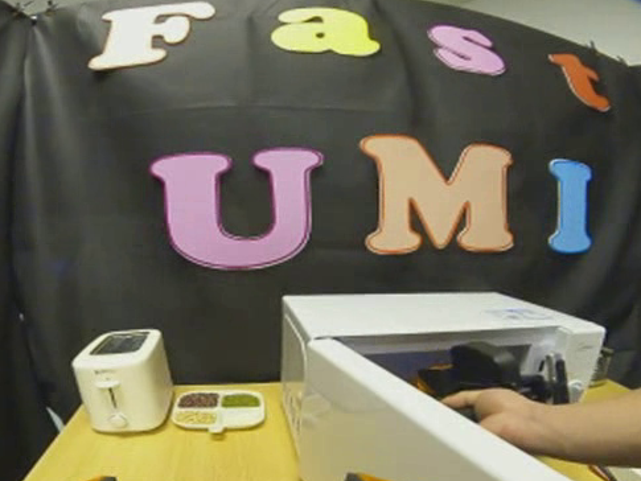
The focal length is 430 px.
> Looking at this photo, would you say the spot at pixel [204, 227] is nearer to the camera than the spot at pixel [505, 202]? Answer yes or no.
yes
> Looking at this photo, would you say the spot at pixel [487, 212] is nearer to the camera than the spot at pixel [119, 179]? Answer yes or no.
no
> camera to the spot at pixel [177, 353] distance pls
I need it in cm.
74.6 cm
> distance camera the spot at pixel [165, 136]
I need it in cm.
73.8 cm
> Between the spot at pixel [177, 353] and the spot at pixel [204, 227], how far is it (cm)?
28.0 cm
